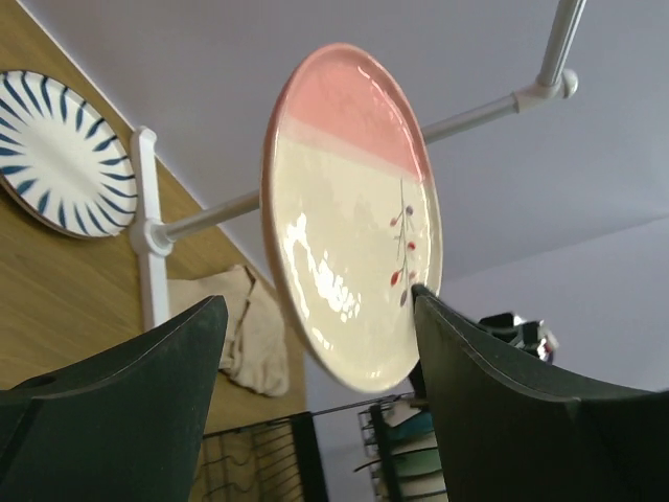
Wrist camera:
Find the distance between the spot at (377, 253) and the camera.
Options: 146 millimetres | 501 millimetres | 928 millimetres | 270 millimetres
270 millimetres
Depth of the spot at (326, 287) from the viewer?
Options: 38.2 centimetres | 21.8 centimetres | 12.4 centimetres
21.8 centimetres
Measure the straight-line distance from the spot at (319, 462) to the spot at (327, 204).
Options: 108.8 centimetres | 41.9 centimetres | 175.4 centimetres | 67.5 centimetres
67.5 centimetres
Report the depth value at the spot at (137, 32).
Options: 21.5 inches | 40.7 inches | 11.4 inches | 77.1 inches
21.5 inches
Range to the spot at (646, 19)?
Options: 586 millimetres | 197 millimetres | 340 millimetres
586 millimetres
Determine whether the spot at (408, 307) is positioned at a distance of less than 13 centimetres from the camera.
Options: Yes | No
No
